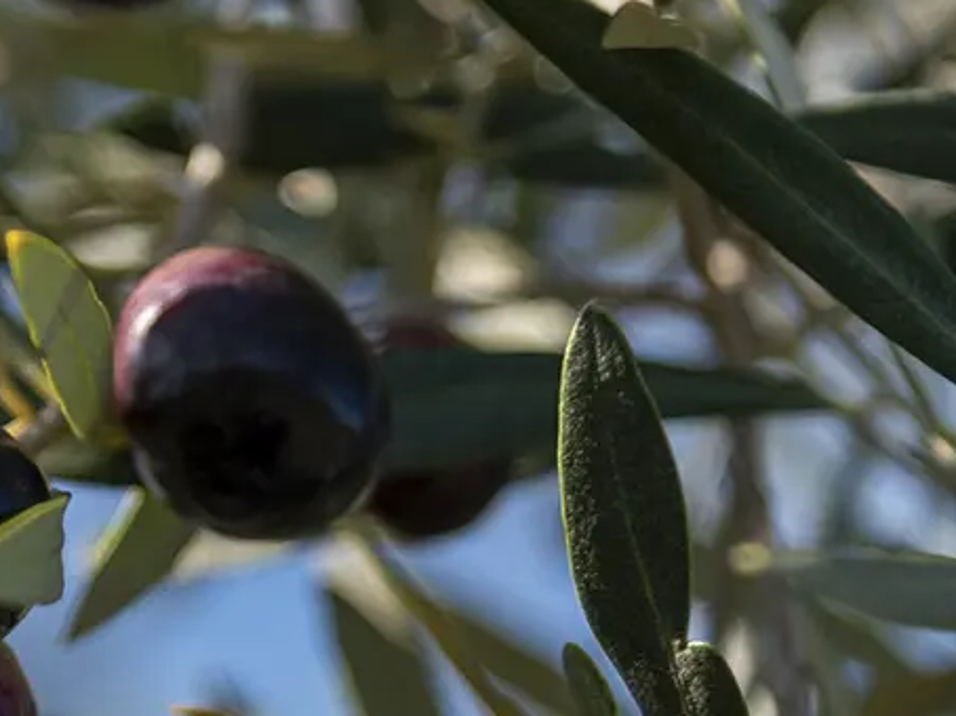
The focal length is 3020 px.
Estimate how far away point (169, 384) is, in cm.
20.1
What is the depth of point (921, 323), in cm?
18.9
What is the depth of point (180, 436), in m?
0.201
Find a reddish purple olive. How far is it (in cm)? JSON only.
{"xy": [247, 394], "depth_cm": 20.2}
